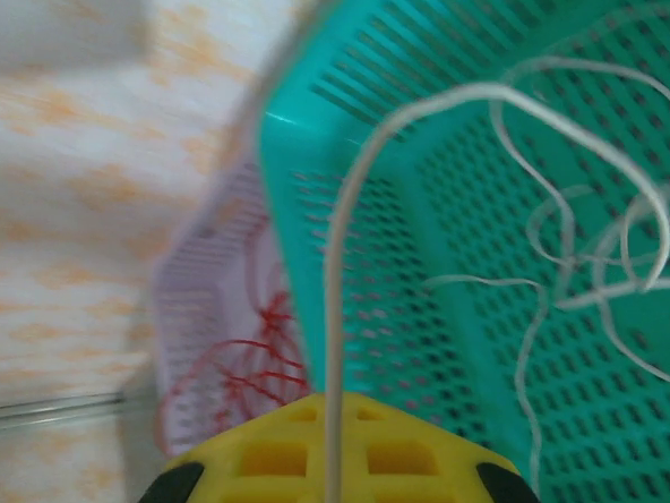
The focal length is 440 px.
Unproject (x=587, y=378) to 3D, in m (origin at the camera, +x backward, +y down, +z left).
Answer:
(-0.224, 0.065, -0.130)

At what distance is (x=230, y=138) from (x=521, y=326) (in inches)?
9.64

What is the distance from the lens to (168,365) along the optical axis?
0.43 metres

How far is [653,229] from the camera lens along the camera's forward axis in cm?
20.8

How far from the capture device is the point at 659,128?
21.1 cm

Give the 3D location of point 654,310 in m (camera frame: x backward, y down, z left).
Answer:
(-0.205, 0.028, -0.151)

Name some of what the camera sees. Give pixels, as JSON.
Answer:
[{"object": "white cable", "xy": [334, 264]}]

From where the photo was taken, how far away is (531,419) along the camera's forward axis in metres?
0.24

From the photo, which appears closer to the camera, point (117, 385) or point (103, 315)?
point (103, 315)

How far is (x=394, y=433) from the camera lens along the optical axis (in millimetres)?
72

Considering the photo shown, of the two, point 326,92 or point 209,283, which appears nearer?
point 326,92

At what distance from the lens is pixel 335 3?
9.52 inches

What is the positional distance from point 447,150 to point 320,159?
0.09m

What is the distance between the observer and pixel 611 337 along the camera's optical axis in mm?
217

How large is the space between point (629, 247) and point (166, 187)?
328mm

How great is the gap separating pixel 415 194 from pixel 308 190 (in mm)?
83

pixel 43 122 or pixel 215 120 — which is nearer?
pixel 43 122

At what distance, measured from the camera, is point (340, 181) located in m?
0.29
